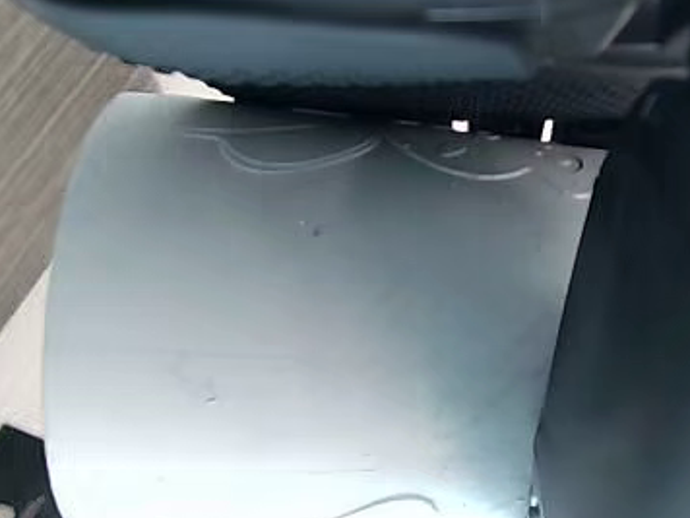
What's the distance from my viewpoint to the point at (76, 491)? Round it.
about 8 cm

How far away from the viewer does the point at (134, 200) sit? Round it.
about 9 cm

Say the depth of the point at (250, 259). Round it.
about 8 cm

How far does the camera sit from the point at (605, 103)? Round it.
about 7 cm

Can you estimate how far the point at (250, 259) is from the point at (357, 70)? Round it.
about 3 cm

Is the separation between the point at (561, 445) and the camera under 10 cm?
yep

Quick one: depth of the point at (219, 427)? Round it.
about 8 cm

How much distance separates the camera from the point at (357, 70)? Round it.
about 7 cm

